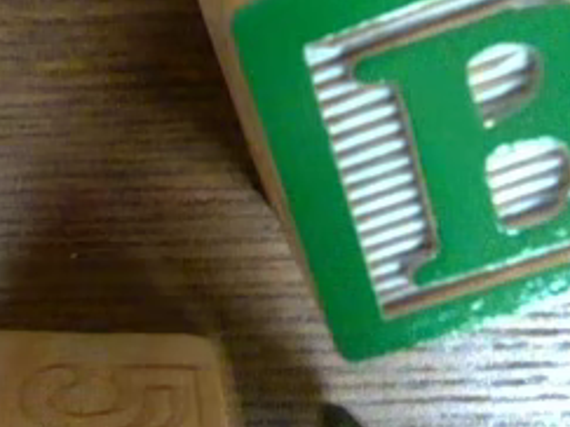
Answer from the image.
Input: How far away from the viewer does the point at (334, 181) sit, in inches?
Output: approximately 2.2 in
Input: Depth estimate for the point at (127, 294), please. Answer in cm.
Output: approximately 9.1 cm
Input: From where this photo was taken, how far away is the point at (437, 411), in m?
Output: approximately 0.105 m
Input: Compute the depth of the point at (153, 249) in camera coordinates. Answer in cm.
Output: approximately 9.0 cm
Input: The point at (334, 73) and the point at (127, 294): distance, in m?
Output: approximately 0.047 m
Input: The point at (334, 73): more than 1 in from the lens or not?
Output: yep
